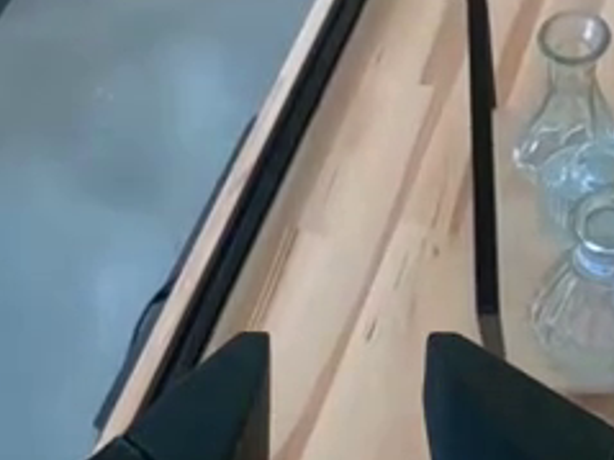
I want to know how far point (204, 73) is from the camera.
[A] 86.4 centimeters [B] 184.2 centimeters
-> [B] 184.2 centimeters
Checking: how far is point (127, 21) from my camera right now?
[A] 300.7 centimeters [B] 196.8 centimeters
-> [B] 196.8 centimeters
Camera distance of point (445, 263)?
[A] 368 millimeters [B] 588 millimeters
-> [B] 588 millimeters
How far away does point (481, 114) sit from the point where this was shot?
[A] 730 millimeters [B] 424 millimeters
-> [B] 424 millimeters
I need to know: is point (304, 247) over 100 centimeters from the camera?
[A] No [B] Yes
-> [A] No
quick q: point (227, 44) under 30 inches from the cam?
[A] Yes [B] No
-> [B] No
